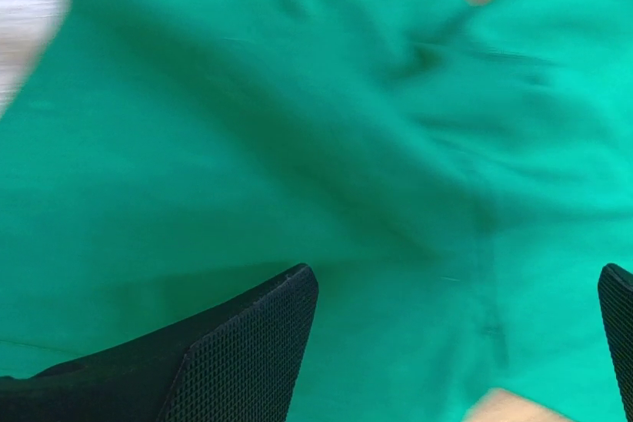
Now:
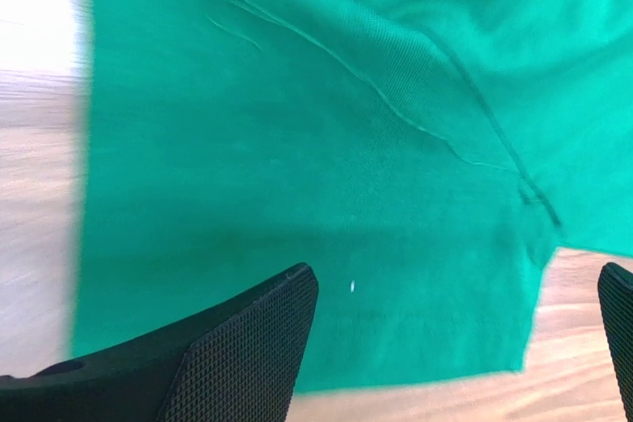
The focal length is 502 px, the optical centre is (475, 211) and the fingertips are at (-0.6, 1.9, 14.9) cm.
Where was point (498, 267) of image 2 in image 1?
[426, 390]
